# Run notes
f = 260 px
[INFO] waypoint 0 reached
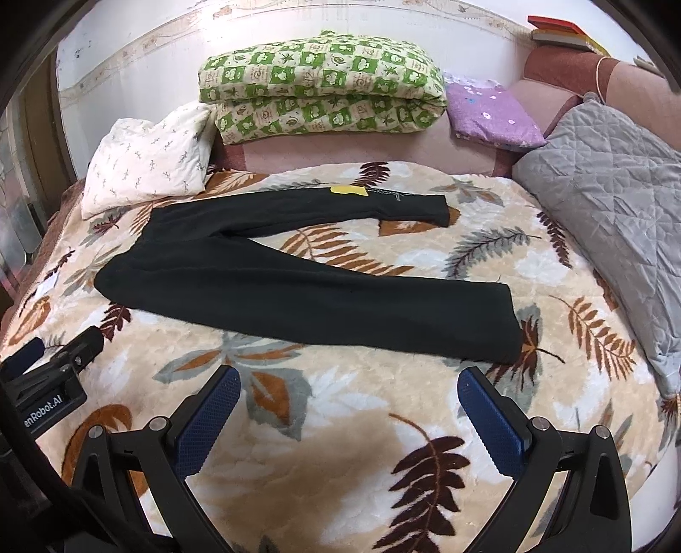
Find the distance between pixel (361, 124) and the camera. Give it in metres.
0.452
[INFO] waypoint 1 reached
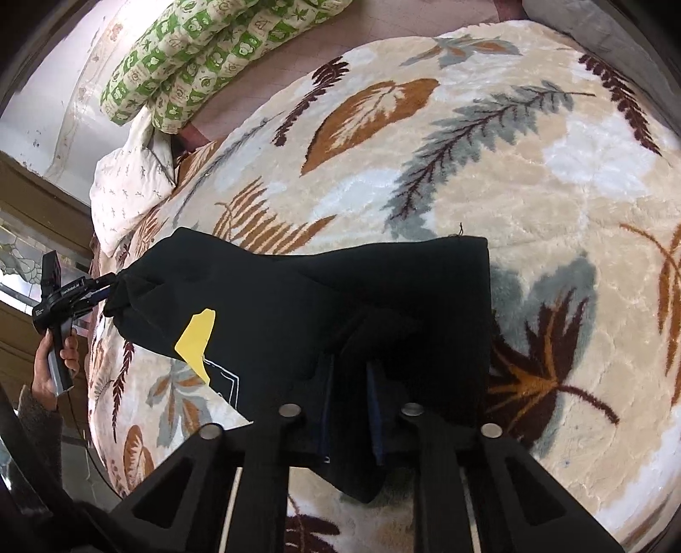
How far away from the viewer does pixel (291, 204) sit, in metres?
0.215
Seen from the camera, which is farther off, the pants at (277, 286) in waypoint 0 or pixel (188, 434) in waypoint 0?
pants at (277, 286) in waypoint 0
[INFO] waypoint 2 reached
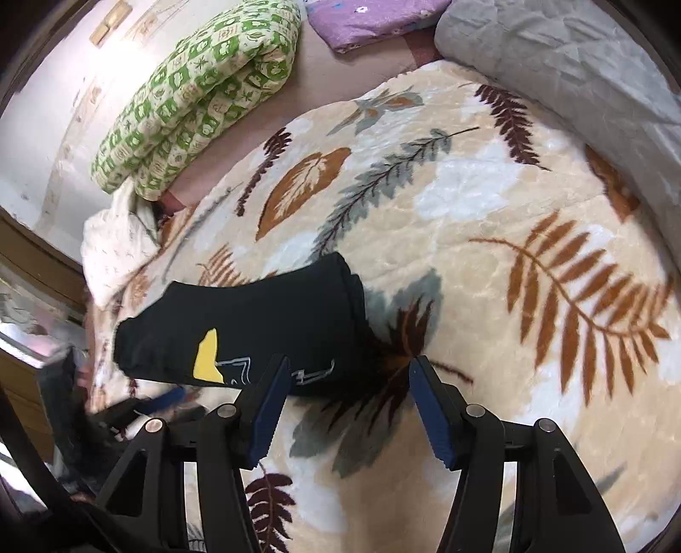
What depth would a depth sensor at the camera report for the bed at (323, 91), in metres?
0.392
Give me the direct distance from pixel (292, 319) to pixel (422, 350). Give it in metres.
0.107
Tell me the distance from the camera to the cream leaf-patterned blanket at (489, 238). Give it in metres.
0.178
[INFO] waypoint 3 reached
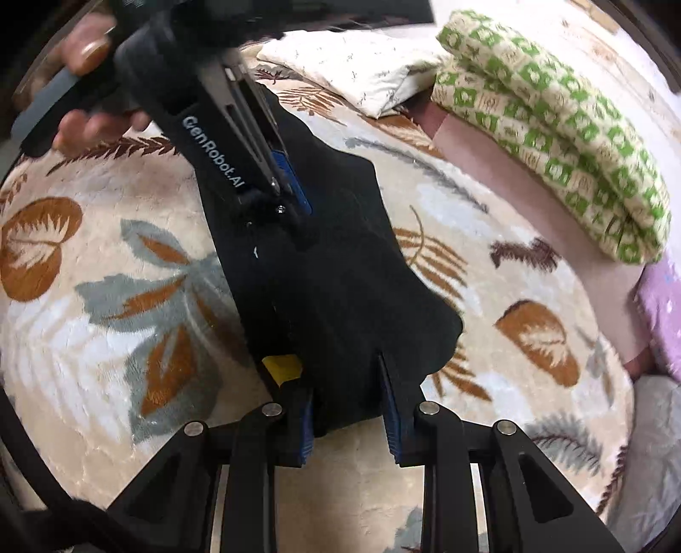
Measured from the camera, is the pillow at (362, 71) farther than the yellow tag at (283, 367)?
Yes
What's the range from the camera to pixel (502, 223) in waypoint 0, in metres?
0.394
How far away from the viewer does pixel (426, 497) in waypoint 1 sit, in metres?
0.043
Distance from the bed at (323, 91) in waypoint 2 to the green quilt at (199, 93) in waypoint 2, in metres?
0.231
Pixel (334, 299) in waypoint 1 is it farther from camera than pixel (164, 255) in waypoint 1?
No
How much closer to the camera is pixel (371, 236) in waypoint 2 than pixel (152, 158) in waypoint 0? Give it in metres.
0.155
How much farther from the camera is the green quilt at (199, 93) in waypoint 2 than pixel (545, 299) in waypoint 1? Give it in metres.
0.179
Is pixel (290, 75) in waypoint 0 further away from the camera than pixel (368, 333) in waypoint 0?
Yes
